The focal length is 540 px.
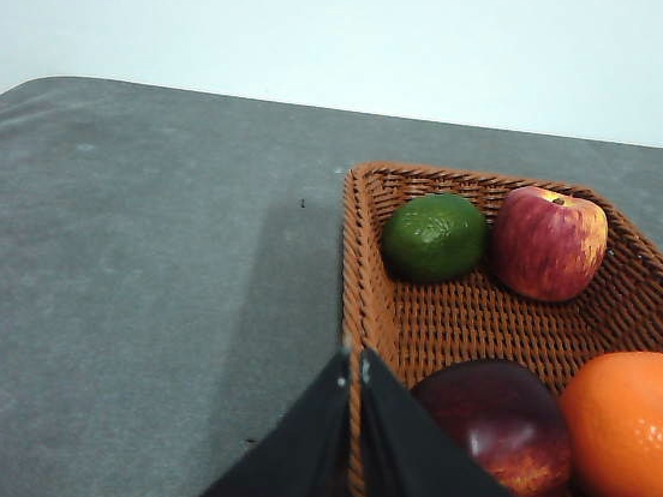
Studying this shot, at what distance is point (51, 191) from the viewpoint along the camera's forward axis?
0.45 metres

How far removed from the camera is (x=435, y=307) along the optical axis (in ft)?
1.15

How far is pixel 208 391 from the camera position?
11.32 inches

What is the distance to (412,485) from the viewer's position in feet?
0.25

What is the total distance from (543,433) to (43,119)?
574 mm

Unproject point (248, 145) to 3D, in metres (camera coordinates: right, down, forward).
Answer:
(-0.089, -0.110, 0.584)

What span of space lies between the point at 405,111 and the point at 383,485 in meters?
0.68

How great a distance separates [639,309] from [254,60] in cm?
54.4

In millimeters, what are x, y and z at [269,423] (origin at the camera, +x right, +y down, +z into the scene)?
(-30, 86, 274)

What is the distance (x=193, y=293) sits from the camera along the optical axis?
14.02 inches

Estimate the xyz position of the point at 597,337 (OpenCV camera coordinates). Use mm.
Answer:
(167, 56, 337)

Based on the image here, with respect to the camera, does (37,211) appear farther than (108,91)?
No

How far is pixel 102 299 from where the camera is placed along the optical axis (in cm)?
34.2

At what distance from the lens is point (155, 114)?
2.076 feet

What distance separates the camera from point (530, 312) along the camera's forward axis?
13.97 inches

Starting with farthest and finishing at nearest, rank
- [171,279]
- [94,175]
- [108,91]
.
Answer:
[108,91] → [94,175] → [171,279]

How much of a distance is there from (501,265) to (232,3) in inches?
19.31

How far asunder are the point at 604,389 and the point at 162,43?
2.127 feet

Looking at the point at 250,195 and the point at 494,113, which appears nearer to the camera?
the point at 250,195

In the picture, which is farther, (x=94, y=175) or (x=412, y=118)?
(x=412, y=118)

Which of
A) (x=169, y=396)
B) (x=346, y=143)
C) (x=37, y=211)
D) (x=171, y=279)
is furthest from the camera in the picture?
(x=346, y=143)

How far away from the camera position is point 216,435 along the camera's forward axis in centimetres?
26.5

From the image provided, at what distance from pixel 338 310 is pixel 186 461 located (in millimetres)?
136
